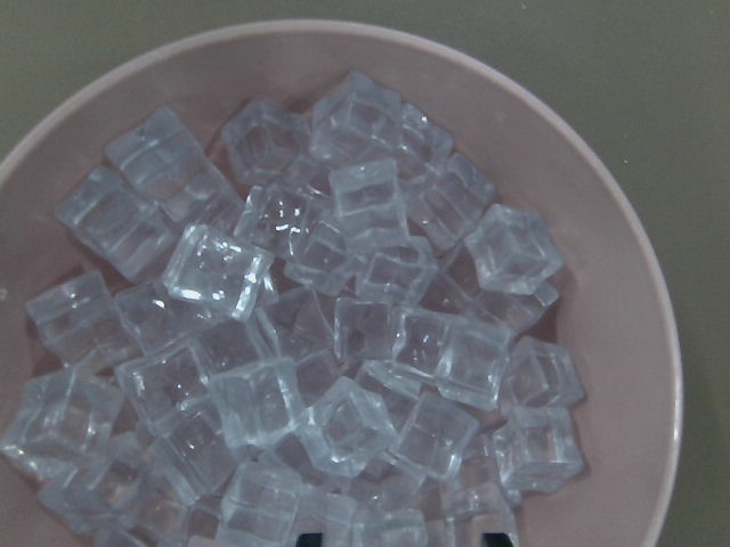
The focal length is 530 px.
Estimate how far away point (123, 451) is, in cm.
16.6
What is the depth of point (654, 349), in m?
0.169
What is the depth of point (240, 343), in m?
0.177
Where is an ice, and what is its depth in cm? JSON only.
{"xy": [217, 272], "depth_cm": 16.7}
